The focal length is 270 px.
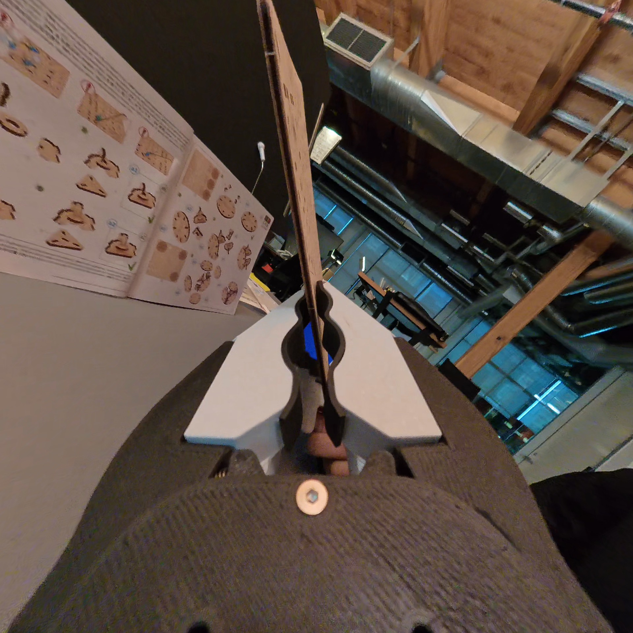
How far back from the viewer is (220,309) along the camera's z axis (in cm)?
39.0

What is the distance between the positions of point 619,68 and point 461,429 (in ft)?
11.373

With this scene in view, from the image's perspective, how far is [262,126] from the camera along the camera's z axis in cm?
35.9

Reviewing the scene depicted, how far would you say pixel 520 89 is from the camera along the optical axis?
8.424ft

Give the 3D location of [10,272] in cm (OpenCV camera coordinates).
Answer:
(-20.6, -3.0, 17.8)

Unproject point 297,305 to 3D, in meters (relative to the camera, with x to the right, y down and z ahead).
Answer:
(-0.008, -0.005, 0.117)

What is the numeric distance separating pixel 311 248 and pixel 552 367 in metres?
6.528

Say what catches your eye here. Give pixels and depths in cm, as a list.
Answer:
- grey table (85, 376): 16.0 cm
- open instruction booklet (137, 205): 23.1 cm
- dark panel (205, 85): 26.9 cm
- thin wooden laser-cut board (291, 143): 8.9 cm

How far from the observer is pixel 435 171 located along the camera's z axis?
3.944m

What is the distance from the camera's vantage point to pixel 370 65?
8.187ft

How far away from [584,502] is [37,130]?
574 mm

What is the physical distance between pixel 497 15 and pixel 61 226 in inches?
143.41

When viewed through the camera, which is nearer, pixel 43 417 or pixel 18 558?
pixel 18 558

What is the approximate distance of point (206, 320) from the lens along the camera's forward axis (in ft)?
1.118

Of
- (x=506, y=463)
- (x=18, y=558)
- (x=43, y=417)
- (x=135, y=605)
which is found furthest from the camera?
(x=43, y=417)

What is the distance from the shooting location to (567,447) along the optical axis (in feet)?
9.374

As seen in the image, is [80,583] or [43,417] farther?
[43,417]

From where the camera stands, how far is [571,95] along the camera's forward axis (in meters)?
2.316
